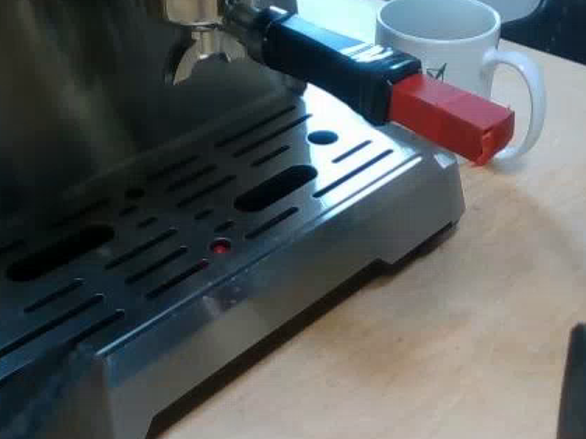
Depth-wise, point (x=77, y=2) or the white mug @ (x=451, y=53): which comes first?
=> From the camera's viewpoint, the closer of point (x=77, y=2) and the white mug @ (x=451, y=53) is point (x=77, y=2).
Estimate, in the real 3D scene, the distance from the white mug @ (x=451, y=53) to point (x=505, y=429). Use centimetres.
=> The white mug @ (x=451, y=53) and point (x=505, y=429) sit about 23.9 centimetres from each other.
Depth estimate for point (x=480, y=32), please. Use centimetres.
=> Along the camera's viewing axis, point (x=480, y=32) is 56.9 centimetres out.
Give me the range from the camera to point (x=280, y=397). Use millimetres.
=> Point (x=280, y=397) is at a depth of 409 millimetres.
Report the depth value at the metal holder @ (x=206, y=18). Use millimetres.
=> Measured from the camera, the metal holder @ (x=206, y=18) is 391 millimetres away.
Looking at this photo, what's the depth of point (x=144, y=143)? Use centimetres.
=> Looking through the camera, point (x=144, y=143) is about 47.9 centimetres away.
